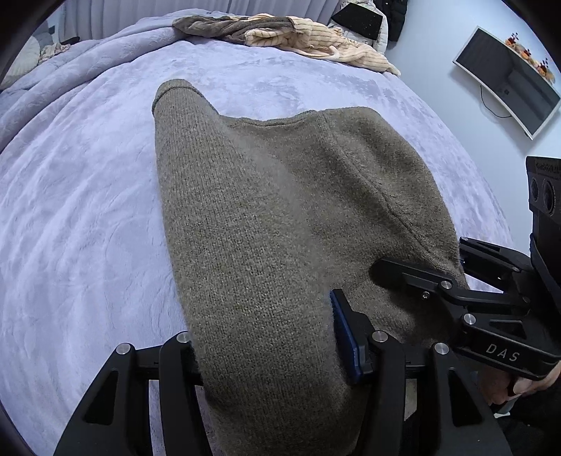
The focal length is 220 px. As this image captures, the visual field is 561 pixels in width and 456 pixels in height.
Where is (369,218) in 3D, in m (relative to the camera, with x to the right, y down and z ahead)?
(0.054, -0.014, 0.126)

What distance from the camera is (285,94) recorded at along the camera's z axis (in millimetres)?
288

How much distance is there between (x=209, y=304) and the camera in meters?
0.065

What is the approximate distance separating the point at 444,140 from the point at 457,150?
5.4cm

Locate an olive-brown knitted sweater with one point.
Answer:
(280, 196)

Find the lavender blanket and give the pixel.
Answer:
[87,210]

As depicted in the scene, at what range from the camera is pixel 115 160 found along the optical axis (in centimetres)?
16.5

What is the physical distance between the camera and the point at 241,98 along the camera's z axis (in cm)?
25.9

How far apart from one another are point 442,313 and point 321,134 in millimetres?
145

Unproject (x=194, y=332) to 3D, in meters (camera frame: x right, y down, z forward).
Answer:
(-0.029, 0.030, 0.062)

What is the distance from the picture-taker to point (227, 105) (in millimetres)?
244

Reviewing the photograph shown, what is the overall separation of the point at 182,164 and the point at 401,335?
0.490 ft

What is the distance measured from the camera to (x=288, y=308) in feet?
0.220

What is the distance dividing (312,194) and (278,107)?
208 millimetres

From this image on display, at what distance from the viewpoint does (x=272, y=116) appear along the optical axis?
251 mm

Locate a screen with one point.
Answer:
(508,81)

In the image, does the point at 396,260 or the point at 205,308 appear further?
the point at 396,260

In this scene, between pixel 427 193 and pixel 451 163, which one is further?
pixel 451 163

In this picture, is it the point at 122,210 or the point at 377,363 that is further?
the point at 122,210

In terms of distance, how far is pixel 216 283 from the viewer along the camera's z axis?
67mm
